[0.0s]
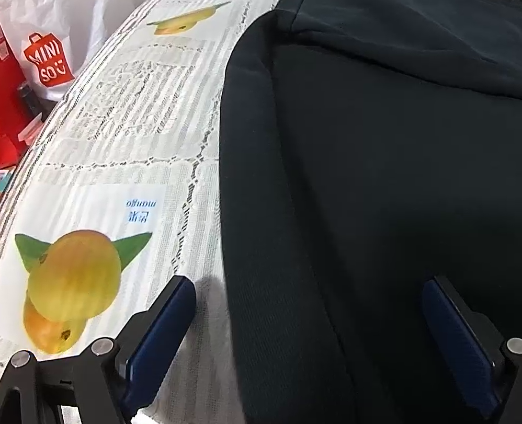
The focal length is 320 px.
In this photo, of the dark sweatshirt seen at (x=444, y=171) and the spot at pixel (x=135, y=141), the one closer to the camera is the dark sweatshirt seen at (x=444, y=171).
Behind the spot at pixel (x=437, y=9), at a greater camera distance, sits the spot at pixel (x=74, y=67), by 6.0 in.
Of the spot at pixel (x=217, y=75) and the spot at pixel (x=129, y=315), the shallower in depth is the spot at pixel (x=129, y=315).
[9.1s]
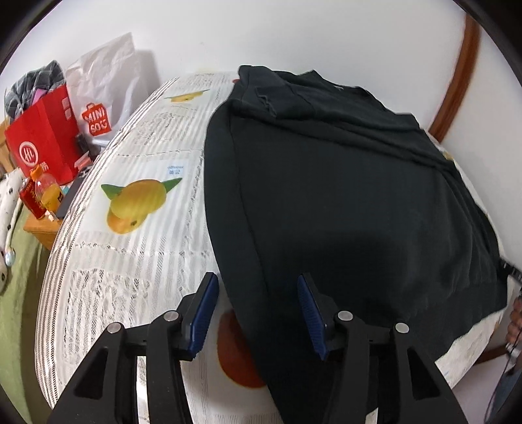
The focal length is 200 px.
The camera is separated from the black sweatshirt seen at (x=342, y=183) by 7.3 in.
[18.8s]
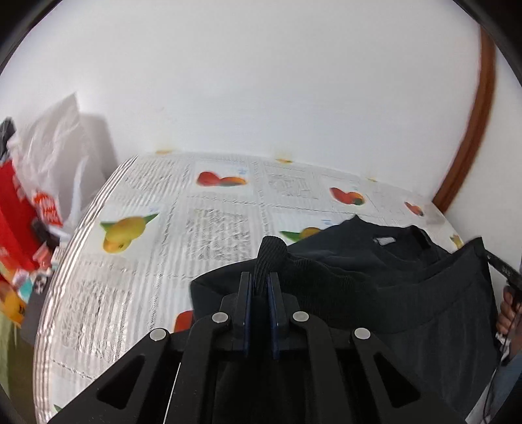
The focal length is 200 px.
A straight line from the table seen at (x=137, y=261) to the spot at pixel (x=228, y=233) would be 4.3 in long.
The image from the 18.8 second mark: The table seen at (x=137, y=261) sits 6.9 in from the camera.
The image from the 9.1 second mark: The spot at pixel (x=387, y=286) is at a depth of 5.0 in.
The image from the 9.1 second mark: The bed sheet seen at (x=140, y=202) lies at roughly 5.7 in from the camera.
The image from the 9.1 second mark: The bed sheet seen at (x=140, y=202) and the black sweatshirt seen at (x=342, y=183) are 7.4 in apart.
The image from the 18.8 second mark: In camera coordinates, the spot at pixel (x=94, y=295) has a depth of 5.4 in.
